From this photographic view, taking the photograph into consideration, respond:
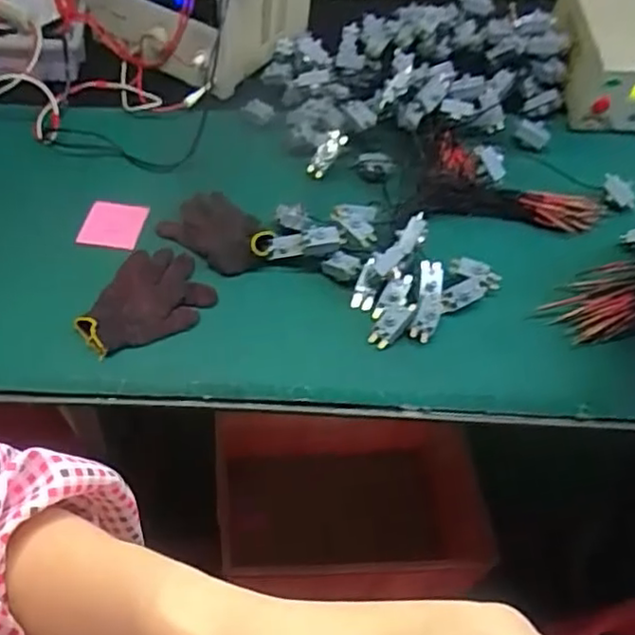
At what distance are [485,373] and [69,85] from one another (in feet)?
2.74

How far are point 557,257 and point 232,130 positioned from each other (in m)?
0.55

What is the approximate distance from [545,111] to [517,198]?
0.831 feet

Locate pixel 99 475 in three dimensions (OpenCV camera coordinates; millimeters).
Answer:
(-106, 76, 287)

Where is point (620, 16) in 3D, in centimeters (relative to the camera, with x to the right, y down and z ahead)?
(51.8, -50.9, 140.1)

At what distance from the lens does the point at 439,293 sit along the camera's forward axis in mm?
916

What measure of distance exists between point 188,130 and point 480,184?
47.9cm

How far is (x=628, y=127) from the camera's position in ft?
4.06

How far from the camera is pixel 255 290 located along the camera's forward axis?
2.929 feet

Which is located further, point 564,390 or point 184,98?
point 184,98

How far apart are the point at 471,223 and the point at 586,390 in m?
0.32

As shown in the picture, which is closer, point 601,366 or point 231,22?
point 601,366

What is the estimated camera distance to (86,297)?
0.87 meters

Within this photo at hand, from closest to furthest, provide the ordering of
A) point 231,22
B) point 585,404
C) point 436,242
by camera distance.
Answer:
point 585,404
point 436,242
point 231,22

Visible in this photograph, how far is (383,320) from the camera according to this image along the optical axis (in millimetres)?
845

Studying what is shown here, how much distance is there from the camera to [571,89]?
1223 mm

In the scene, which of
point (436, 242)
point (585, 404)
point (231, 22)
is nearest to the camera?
point (585, 404)

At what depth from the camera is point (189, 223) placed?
0.96 meters

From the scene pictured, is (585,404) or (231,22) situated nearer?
(585,404)

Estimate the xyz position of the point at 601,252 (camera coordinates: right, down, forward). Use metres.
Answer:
(0.385, -0.073, 1.020)

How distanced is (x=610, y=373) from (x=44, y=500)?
760 mm

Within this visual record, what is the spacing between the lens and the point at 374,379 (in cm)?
80.3

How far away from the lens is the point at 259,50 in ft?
3.88
